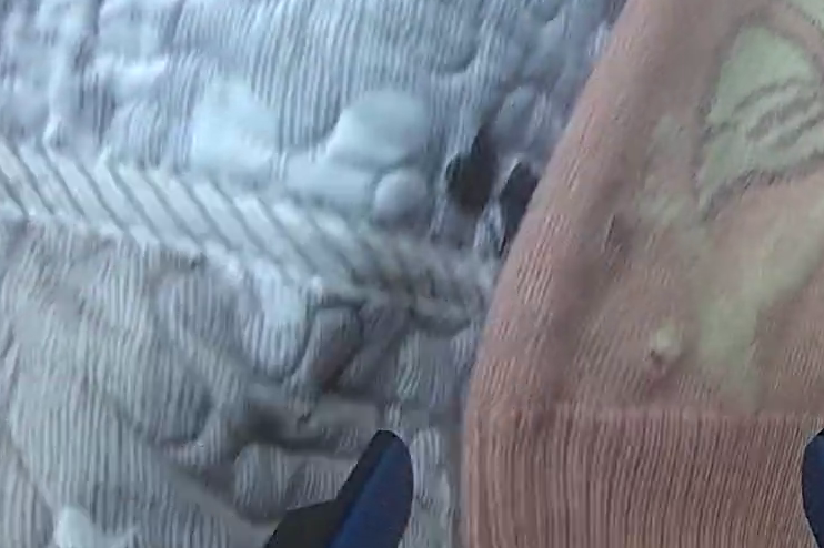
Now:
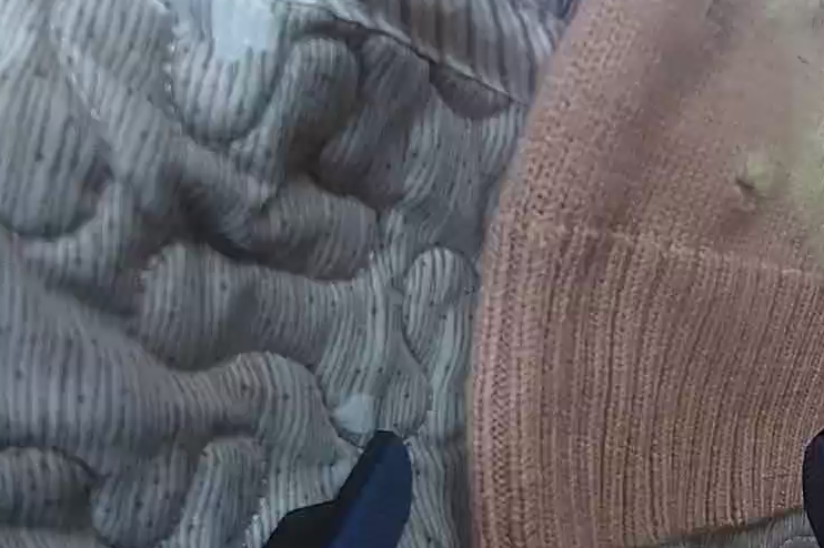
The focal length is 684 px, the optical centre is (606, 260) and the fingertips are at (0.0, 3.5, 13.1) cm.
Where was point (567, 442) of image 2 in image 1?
out of view
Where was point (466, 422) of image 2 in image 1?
out of view
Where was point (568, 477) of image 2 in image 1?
out of view
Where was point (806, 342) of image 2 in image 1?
[733, 467]
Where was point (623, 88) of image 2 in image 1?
[547, 306]
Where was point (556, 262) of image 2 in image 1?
[512, 435]
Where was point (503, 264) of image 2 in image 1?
[475, 439]
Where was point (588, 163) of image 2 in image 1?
[526, 365]
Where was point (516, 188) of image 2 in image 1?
[478, 386]
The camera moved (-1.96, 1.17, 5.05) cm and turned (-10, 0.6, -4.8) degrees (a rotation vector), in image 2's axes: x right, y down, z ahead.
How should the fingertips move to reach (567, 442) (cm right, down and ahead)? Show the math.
Match in image 1: out of view, so can't triangulate
Depth by eye ~ 13.7 cm
Right of the camera = (x - centre x) * depth / focal length = (567 - 606) * 13.7 / 684 = -0.8 cm
Down from the camera = (y - centre y) * depth / focal length = (442 - 260) * 13.7 / 684 = 3.6 cm
Offset = (right, down, depth) - fingertips = (-0.8, 3.6, 13.7) - (0.0, 3.5, 13.1) = (-0.8, 0.1, 0.6) cm
Would the fingertips close on that exact spot? maybe
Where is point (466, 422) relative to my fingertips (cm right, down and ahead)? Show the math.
Match in image 1: out of view, so can't triangulate
Depth by eye ~ 12.5 cm
Right of the camera = (x - centre x) * depth / focal length = (466 - 606) * 12.5 / 684 = -2.6 cm
Down from the camera = (y - centre y) * depth / focal length = (422 - 260) * 12.5 / 684 = 3.0 cm
Offset = (right, down, depth) - fingertips = (-2.6, 3.0, 12.5) - (0.0, 3.5, 13.1) = (-2.6, -0.5, -0.6) cm
Would the fingertips close on that exact spot? maybe
